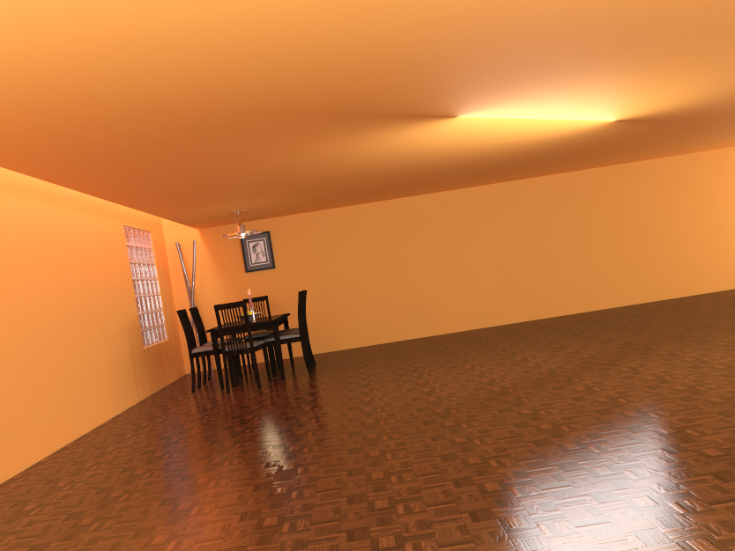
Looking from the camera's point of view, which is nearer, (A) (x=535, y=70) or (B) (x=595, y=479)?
(B) (x=595, y=479)

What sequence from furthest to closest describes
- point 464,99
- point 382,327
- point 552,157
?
point 382,327 > point 552,157 > point 464,99

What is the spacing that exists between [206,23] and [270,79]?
30.6 inches

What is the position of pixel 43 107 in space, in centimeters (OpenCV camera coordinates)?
(-129, -67, 312)

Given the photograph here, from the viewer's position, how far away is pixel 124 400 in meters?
6.89

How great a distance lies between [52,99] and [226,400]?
3897 mm

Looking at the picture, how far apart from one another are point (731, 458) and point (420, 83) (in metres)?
2.10

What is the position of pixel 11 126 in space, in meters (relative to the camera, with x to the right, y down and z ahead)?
(-1.51, -0.63, 3.32)

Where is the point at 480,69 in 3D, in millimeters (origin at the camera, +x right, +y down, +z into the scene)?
(522, -949, 3644)

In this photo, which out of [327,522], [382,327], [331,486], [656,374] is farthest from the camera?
[382,327]

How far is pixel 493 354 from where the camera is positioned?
22.5 feet

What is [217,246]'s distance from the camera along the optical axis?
31.0ft

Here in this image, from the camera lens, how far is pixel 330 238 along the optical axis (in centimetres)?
948

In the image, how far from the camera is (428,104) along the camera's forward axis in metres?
4.23

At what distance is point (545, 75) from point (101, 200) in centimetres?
464

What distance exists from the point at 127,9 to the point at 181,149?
2168 mm

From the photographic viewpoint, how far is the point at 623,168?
956cm

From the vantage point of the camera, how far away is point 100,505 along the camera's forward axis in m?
3.54

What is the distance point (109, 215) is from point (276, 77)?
182 inches

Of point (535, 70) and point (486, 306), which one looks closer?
point (535, 70)

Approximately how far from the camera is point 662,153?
9032 millimetres

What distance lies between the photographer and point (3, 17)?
2.16 meters

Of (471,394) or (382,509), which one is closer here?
(382,509)
